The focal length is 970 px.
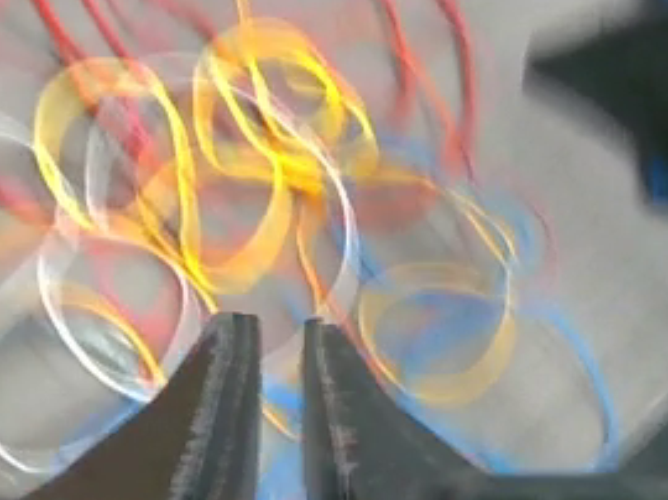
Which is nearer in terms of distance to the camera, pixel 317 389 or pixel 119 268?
pixel 317 389

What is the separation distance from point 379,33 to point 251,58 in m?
0.074

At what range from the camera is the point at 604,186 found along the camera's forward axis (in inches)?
20.70

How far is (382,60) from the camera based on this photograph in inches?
20.51

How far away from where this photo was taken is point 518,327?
490 mm

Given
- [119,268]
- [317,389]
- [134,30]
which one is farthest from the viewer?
[134,30]

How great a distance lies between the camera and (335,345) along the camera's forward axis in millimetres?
126

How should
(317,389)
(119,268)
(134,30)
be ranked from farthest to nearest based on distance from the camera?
(134,30), (119,268), (317,389)

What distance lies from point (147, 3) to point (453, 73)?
0.168 m

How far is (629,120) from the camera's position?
0.913 feet

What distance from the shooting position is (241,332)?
0.130 metres

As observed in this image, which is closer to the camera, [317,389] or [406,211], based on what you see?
[317,389]

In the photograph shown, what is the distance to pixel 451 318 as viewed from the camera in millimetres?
484

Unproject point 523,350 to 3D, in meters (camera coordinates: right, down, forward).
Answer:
(0.093, 0.049, 0.487)

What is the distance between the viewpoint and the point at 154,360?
44.2cm

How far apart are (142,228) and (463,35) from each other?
21.0 centimetres

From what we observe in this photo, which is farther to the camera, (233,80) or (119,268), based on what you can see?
(233,80)

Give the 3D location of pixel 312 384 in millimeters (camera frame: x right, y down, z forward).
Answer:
(-2, 15, 112)

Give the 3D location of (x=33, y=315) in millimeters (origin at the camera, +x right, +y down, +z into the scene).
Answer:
(-137, 30, 438)

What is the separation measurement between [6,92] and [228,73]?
0.365ft

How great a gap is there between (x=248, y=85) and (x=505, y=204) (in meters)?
0.147

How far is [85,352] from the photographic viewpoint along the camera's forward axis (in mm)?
435

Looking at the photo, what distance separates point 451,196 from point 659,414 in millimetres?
150
